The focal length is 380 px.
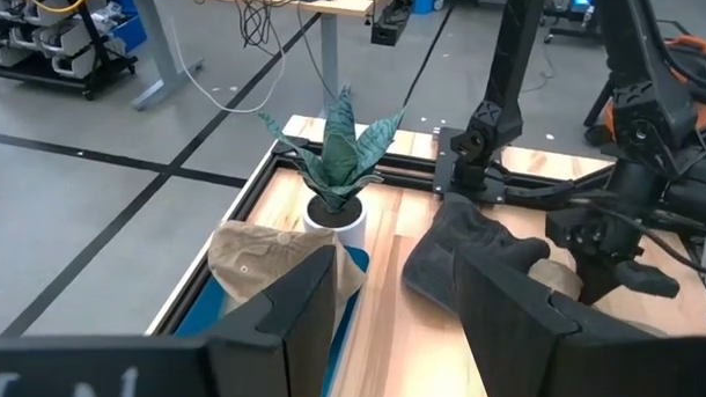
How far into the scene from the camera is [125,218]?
190.8 cm

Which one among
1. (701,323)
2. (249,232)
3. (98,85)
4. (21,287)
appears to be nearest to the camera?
(249,232)

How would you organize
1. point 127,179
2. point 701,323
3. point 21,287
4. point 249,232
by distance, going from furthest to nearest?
point 127,179 > point 21,287 > point 701,323 > point 249,232

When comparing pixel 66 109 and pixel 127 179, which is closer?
pixel 127 179

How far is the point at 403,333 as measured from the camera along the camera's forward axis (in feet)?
1.625

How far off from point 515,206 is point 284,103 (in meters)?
2.351

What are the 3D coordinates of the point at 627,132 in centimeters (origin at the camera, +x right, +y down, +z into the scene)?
(30.4, -7.3, 40.2)

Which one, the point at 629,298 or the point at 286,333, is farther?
the point at 629,298

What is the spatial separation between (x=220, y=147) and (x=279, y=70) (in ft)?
3.690

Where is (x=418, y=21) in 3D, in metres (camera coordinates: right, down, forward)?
(0.712, -1.925, 4.044)

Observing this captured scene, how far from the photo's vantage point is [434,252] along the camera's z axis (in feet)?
1.799

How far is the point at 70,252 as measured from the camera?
5.706 ft

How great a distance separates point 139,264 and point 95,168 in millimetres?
870

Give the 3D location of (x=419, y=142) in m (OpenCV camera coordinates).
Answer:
(0.144, -0.120, 0.806)

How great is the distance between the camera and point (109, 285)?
1.612m

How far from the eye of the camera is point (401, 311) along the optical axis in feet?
1.706

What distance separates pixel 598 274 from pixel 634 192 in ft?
0.369

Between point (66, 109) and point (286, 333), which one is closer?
point (286, 333)

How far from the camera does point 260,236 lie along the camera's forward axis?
0.448 metres

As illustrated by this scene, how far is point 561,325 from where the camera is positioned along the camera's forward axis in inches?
2.40

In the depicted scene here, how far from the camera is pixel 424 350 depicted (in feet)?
1.572

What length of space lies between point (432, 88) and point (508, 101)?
2507 millimetres

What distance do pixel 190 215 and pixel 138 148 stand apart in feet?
2.539
